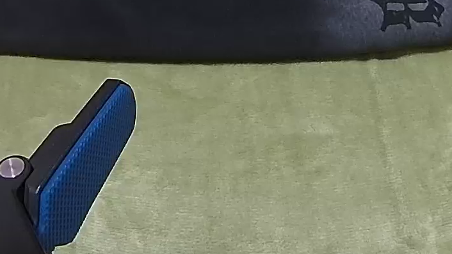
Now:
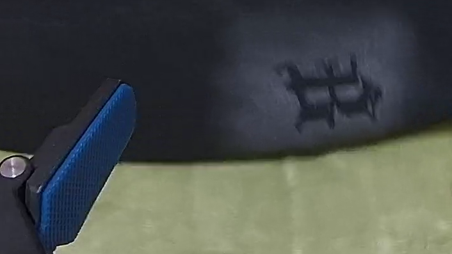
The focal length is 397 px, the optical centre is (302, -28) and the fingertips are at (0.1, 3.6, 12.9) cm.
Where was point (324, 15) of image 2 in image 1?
out of view
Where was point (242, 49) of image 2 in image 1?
out of view
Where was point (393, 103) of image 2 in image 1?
out of view
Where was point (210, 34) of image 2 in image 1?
out of view
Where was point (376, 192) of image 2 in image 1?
[442, 86]
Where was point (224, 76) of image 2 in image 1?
out of view
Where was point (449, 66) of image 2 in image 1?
out of view
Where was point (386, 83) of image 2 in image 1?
[445, 3]
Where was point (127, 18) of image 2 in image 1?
out of view
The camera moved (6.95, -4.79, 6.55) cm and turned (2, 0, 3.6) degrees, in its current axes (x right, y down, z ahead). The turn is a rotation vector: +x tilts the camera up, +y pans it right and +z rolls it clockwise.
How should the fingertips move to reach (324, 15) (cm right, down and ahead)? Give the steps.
Same point in image 1: out of view, so can't triangulate
Estimated depth ≈ 30.5 cm
Right of the camera = (x - centre x) · depth / focal length = (324 - 302) · 30.5 / 397 = 1.7 cm
Down from the camera = (y - centre y) · depth / focal length = (15 - (-28)) · 30.5 / 397 = 3.3 cm
From the fingertips = (right, down, depth) - fingertips = (1.7, 3.3, 30.5) - (0.1, 3.6, 12.9) = (1.6, -0.3, 17.6) cm
If I closed now, would that point be between the fingertips? no
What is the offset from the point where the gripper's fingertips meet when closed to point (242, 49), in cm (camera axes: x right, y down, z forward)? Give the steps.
Same point in image 1: out of view, so can't triangulate
Estimated depth ≈ 28.5 cm
Right of the camera ≈ -4.4 cm
Down from the camera ≈ 5.7 cm
From the fingertips = (right, down, depth) - fingertips = (-4.4, 5.7, 28.5) - (0.1, 3.6, 12.9) = (-4.5, 2.1, 15.6) cm
If I closed now, would that point be between the fingertips? no
